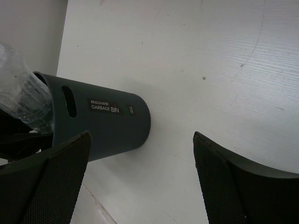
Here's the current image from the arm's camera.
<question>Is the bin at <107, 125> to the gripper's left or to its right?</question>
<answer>Left</answer>
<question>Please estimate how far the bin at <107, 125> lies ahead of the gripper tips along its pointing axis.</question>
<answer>123 mm</answer>
